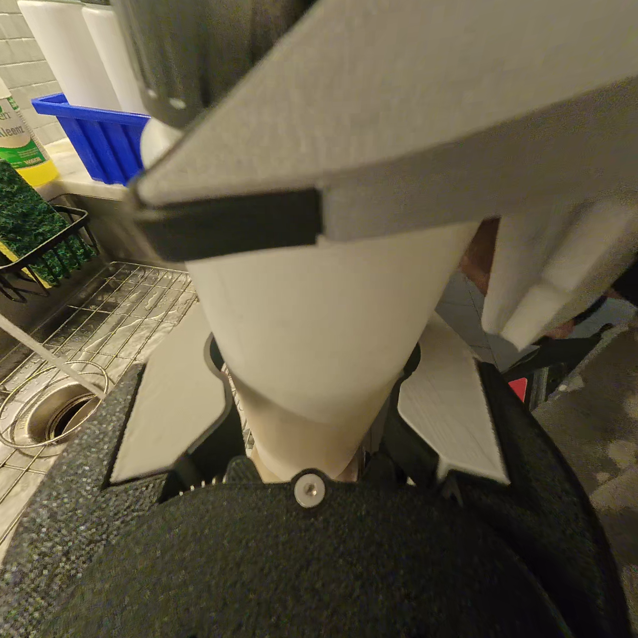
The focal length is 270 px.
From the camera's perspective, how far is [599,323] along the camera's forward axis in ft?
3.91

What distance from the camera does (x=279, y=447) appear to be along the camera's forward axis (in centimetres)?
11.9

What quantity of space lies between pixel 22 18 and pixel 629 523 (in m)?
0.95

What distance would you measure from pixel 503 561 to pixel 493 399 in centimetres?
4.1

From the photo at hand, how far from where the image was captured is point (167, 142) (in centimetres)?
4.7

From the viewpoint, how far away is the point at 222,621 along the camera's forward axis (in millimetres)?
38

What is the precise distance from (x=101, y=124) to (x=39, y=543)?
49.2 centimetres

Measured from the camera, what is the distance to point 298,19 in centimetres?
2.9

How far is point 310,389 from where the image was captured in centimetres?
7.8

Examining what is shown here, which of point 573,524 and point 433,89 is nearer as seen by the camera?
point 433,89

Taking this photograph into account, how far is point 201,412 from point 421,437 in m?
0.06

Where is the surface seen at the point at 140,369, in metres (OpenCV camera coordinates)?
(-0.056, 0.016, 0.084)

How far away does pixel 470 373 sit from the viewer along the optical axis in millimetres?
84

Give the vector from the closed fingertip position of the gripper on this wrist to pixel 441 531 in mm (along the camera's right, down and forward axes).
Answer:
(21, 51, -106)

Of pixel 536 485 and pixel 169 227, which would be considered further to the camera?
pixel 536 485

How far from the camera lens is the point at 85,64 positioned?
0.33 meters

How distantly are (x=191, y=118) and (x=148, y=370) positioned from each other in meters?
0.07

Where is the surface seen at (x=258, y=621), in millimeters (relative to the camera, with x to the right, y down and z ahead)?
(-9, 43, 38)

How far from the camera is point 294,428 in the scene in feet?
0.33

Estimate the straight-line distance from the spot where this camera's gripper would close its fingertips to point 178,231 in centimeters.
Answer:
12.1

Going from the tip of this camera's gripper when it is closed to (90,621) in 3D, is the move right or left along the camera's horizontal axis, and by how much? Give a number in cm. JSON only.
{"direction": "left", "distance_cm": 3.2}

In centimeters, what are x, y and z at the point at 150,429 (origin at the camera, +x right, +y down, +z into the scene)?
(-4.2, 2.8, 6.7)

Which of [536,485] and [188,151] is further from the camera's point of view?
[536,485]

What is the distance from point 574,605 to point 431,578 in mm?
23
